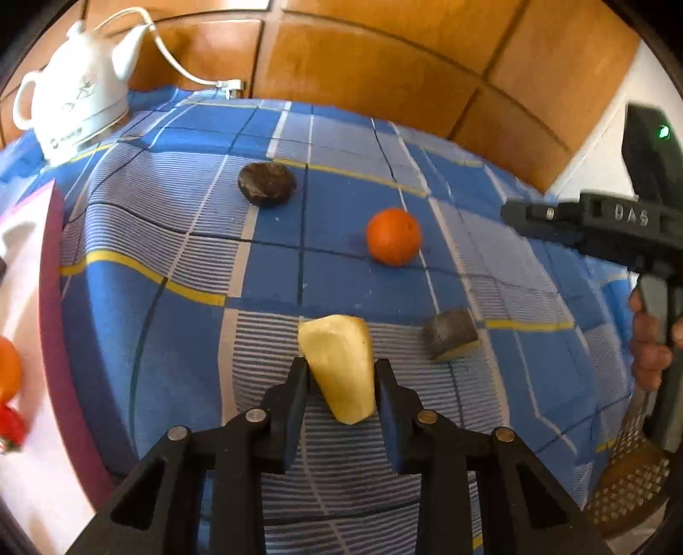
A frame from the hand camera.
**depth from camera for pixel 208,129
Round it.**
The distance between the lens and pixel 208,129 is 22 cm.

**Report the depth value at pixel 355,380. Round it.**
Looking through the camera, pixel 355,380 is about 10 cm away.

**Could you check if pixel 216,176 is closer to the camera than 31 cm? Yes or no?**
Yes

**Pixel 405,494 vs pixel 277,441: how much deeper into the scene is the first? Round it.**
In this image, pixel 405,494 is behind pixel 277,441 by roughly 3 cm.

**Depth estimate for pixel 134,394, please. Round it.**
The estimated depth of pixel 134,394 from the camera is 7 cm.

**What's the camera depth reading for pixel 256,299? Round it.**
The distance from the camera to pixel 256,299 is 14 cm.

